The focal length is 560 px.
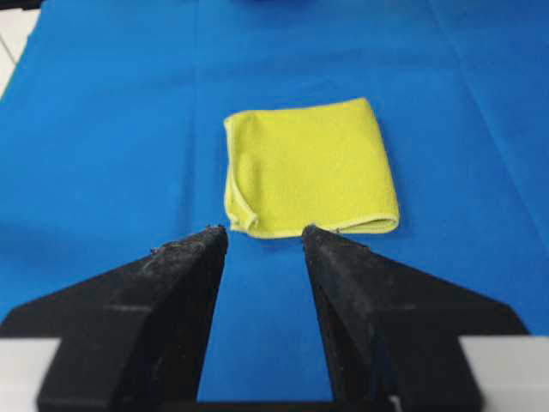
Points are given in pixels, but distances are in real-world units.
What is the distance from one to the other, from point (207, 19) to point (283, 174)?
1.090 ft

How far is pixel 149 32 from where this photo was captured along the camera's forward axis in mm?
708

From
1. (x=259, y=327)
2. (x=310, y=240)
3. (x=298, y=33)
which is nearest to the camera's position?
(x=310, y=240)

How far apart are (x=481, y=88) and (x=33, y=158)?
0.458m

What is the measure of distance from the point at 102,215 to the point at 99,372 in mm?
434

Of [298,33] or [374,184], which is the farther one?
[298,33]

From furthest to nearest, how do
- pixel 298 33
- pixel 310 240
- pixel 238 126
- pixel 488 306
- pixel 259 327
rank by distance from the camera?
pixel 298 33
pixel 238 126
pixel 259 327
pixel 310 240
pixel 488 306

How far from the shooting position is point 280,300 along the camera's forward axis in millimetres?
417

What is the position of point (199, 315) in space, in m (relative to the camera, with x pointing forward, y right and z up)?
(0.128, -0.016, -0.023)

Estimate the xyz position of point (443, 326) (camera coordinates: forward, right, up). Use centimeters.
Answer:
(8.0, 2.5, -1.6)

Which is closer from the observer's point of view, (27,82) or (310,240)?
(310,240)

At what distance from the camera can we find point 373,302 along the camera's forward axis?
0.089 meters

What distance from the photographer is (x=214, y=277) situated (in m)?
0.140

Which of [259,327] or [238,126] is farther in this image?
[238,126]

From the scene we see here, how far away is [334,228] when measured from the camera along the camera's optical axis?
44.4 cm

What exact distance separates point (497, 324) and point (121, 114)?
561 mm

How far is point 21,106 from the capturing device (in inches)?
24.31

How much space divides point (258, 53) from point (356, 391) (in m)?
0.585

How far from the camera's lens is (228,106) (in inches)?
23.07

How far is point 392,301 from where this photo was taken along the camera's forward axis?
0.294ft

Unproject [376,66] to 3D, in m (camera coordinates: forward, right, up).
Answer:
(0.616, 0.116, 0.163)

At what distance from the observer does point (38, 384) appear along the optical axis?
0.076 metres

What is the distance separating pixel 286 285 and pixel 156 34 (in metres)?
0.423
